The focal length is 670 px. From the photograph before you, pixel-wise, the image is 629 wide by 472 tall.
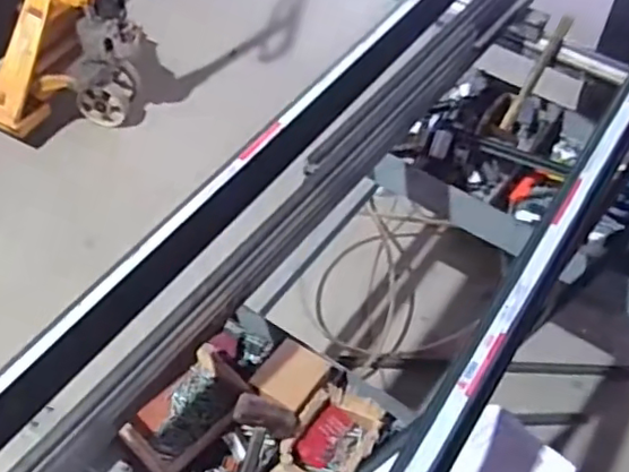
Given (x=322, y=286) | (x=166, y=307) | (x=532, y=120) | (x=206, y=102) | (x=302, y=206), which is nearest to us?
(x=166, y=307)

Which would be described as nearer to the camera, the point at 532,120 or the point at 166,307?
the point at 166,307

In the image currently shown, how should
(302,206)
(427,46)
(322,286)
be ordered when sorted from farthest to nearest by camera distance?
(322,286) > (427,46) > (302,206)

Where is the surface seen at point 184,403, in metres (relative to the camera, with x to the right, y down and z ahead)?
(-0.240, 0.309, 1.193)

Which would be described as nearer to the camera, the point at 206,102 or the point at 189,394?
the point at 189,394

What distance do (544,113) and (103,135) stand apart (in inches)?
62.70

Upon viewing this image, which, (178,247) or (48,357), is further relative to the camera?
(178,247)

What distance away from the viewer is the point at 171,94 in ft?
9.386

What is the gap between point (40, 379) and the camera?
0.844m

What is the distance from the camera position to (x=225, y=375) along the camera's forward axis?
122.6 centimetres

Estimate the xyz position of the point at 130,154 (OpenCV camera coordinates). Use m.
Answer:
(-0.697, -0.300, 2.532)

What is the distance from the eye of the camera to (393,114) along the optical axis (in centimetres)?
135.2

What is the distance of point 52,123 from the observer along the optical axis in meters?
2.552

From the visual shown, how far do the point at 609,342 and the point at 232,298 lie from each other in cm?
153.9

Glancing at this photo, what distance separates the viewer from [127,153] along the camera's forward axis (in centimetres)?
254.0

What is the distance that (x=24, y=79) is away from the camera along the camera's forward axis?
7.869 ft

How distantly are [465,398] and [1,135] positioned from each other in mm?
2149

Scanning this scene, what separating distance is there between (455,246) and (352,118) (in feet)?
3.579

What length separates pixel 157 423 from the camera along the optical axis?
116.6cm

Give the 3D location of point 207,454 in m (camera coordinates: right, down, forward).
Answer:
(-0.192, 0.391, 1.151)

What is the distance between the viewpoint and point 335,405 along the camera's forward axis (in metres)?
1.231

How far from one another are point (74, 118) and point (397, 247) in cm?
135.0
